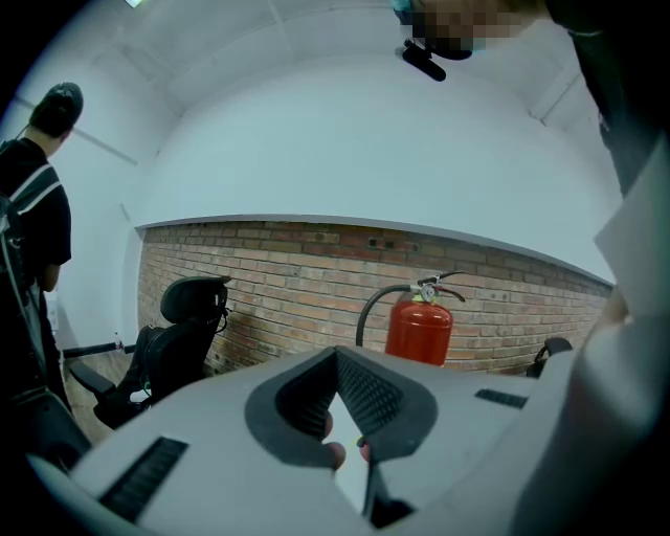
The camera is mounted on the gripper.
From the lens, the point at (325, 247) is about 0.736 meters away.
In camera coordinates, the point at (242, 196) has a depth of 0.667 meters.
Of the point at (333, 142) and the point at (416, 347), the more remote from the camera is the point at (333, 142).
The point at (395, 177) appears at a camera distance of 0.554 meters.
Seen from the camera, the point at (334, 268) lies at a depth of 0.719 meters.
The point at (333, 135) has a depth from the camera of 0.608 meters.
